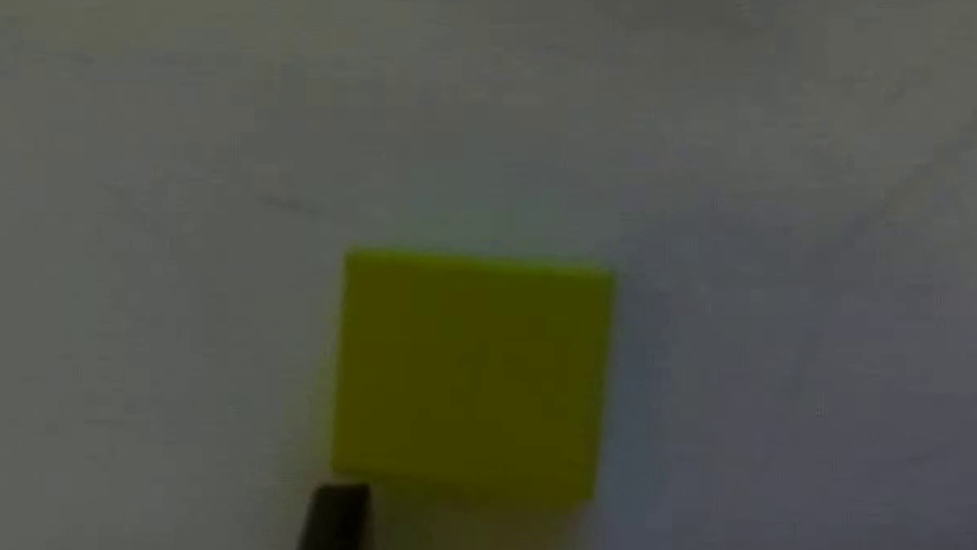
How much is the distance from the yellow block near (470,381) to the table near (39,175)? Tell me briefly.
Roughly 66 mm in a straight line.
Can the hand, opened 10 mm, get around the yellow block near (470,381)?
no
